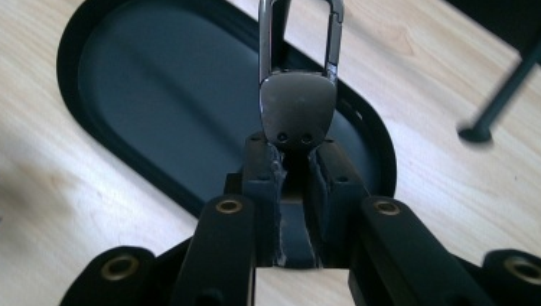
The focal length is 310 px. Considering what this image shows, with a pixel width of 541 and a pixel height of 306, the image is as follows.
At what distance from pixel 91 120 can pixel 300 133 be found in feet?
0.773

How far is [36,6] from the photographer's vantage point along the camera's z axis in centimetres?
27.5

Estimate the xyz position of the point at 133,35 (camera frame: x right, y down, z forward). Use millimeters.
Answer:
(-123, -105, 275)

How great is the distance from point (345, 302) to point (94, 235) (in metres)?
0.216

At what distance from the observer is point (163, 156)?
266 mm

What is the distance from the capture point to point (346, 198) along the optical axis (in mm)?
78

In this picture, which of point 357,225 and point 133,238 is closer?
point 357,225

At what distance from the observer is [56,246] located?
0.837 ft

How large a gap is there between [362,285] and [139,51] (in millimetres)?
272

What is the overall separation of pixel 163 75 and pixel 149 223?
127 mm

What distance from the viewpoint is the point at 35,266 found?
25.3 cm

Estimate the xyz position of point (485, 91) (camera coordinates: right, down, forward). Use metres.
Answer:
(0.199, -0.057, 0.291)

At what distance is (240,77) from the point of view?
27.5 centimetres

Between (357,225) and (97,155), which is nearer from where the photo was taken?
(357,225)

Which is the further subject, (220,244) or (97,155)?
(97,155)

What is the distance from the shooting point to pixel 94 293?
5.1cm

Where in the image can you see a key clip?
(299, 67)

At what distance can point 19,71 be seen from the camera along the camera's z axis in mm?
268
